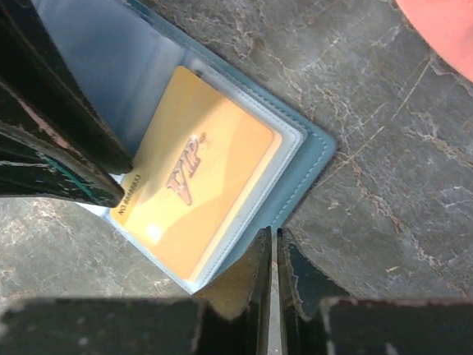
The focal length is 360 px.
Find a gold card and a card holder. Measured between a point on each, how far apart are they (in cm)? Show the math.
Gold card: pixel (208, 149), depth ≈ 15.6 cm
Card holder: pixel (126, 50), depth ≈ 15.9 cm
Gap in the image plane ≈ 5.8 cm
Depth gap = 15.9 − 15.6 = 0.3 cm
Distance = √(gap in the image plane² + depth gap²) = √(5.8² + 0.3²) = 5.8 cm
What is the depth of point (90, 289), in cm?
20.5
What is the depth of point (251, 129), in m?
0.150
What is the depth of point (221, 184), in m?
0.158
